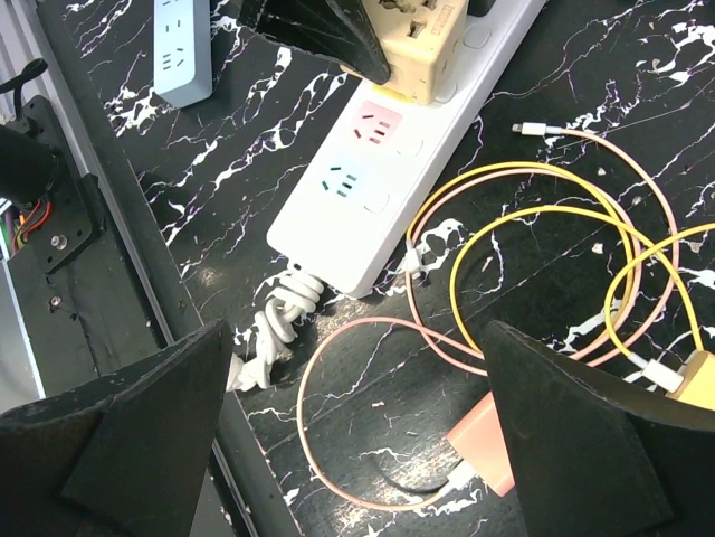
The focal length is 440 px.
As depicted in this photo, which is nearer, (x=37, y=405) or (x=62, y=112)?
(x=37, y=405)

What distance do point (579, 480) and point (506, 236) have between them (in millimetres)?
212

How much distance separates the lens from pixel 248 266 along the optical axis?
33.9 centimetres

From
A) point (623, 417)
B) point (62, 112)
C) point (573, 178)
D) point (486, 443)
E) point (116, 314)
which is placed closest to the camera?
point (623, 417)

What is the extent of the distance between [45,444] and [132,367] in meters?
0.04

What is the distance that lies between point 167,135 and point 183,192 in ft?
0.21

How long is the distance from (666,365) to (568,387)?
195 millimetres

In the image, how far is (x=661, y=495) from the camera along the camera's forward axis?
61mm

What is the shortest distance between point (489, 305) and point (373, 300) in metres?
0.08

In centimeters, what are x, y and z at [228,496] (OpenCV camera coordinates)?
(-9.5, 15.9, 31.0)

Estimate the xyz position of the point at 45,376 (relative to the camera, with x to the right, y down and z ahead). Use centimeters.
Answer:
(-27.9, 9.1, 38.1)

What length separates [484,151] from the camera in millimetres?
296

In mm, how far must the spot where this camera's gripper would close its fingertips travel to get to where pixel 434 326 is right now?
143

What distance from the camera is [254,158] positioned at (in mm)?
359

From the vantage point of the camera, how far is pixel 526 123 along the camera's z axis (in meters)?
0.29

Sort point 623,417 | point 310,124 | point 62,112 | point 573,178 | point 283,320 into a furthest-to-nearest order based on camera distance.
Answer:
point 62,112
point 310,124
point 283,320
point 573,178
point 623,417

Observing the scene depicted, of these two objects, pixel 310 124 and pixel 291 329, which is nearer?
pixel 291 329

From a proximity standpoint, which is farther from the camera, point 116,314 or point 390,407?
point 116,314

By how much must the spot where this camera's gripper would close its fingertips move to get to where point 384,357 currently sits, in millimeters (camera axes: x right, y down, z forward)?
(17, 36, 140)

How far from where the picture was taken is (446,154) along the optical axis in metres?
0.29

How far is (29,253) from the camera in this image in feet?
1.38

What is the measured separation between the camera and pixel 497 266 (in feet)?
0.91

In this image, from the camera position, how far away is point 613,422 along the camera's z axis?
0.237ft

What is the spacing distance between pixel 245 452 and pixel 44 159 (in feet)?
1.09

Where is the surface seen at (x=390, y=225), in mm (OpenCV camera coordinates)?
(18, -30, 275)

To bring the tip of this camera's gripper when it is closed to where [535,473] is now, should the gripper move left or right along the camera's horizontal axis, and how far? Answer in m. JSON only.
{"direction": "right", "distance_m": 0.044}

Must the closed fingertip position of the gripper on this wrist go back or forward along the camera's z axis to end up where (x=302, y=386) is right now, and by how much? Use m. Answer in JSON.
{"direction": "forward", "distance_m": 0.099}
